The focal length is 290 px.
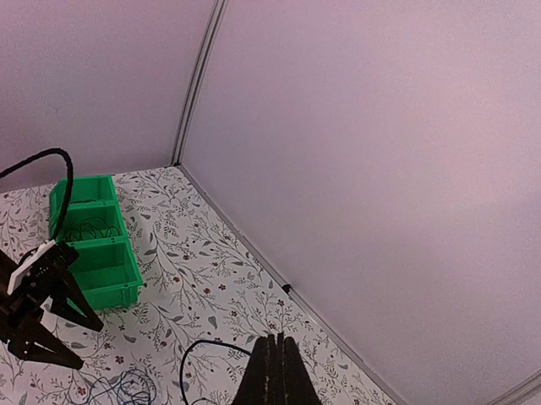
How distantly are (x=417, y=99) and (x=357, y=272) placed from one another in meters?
0.373

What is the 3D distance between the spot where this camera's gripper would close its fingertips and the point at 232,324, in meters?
0.530

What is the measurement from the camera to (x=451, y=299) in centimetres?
44.9

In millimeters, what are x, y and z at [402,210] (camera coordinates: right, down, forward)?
(246, 19, 503)

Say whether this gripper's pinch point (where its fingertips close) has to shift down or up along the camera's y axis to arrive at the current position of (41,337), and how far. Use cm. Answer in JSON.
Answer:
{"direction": "down", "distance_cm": 8.2}

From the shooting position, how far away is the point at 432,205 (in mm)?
461

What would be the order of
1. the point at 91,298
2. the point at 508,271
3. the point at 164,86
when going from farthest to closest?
1. the point at 164,86
2. the point at 91,298
3. the point at 508,271

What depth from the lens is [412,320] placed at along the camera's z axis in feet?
1.668

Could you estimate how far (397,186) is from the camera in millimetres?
503

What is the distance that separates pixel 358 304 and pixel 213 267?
0.354 meters

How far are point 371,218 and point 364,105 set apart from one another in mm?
222

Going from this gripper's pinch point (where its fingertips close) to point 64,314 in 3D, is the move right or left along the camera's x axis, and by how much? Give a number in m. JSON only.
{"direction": "left", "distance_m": 0.255}

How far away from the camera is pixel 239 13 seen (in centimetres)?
70.6

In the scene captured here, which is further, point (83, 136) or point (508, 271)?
point (83, 136)

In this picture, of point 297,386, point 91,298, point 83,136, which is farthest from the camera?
point 83,136

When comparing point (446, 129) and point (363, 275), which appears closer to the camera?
point (446, 129)

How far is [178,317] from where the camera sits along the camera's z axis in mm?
536

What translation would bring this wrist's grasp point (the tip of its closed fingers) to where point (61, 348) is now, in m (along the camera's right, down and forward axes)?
(-0.213, 0.096, 0.117)

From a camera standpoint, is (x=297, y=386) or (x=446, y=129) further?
(x=446, y=129)

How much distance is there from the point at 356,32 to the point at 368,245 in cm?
43.7

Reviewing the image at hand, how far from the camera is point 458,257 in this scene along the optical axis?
43.5cm

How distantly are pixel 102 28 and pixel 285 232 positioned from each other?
730 mm

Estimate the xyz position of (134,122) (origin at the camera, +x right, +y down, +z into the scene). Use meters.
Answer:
(-0.437, -0.249, 0.829)

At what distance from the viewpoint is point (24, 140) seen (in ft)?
1.943

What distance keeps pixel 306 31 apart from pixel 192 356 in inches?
28.53

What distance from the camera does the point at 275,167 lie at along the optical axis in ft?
2.311

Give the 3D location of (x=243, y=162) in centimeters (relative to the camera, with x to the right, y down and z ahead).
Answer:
(-7.5, -10.4, 78.1)
